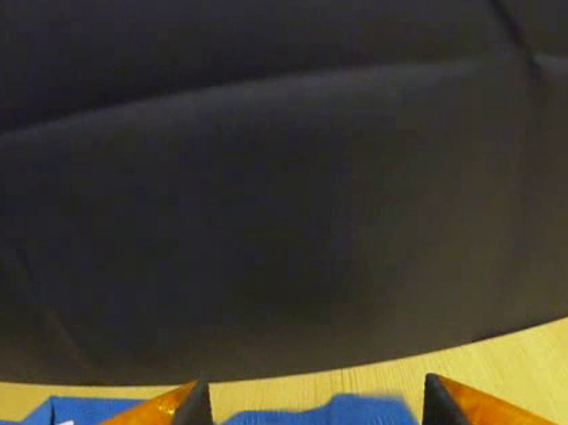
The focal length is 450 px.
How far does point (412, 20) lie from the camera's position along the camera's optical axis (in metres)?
0.177

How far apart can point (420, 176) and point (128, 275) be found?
0.609 ft

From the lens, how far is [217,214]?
233 millimetres

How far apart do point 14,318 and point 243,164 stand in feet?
0.770

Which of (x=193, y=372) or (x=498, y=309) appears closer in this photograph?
(x=498, y=309)

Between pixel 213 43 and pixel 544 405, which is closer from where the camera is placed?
pixel 213 43

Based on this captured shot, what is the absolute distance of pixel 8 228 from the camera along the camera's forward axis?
238 mm

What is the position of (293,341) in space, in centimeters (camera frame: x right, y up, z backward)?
(0.6, -10.1, -28.6)

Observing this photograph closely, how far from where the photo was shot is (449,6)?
17.2 centimetres

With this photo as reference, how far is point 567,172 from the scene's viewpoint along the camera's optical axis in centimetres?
21.8

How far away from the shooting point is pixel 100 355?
0.979 feet

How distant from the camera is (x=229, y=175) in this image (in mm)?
220

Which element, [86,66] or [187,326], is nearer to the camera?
[86,66]

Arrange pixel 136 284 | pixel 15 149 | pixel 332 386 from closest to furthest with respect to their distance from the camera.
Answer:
pixel 15 149 < pixel 136 284 < pixel 332 386

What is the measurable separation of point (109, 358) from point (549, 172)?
1.113ft

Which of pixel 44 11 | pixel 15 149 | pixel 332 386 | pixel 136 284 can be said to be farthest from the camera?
pixel 332 386

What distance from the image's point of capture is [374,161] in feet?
0.709

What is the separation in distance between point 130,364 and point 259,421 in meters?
0.112

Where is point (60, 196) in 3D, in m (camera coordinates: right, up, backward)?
(-0.129, 0.010, -0.227)

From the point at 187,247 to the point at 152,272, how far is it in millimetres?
33

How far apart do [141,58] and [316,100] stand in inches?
3.45

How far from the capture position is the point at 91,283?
260mm

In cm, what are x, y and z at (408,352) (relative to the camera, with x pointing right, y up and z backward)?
(9.1, -11.8, -29.5)
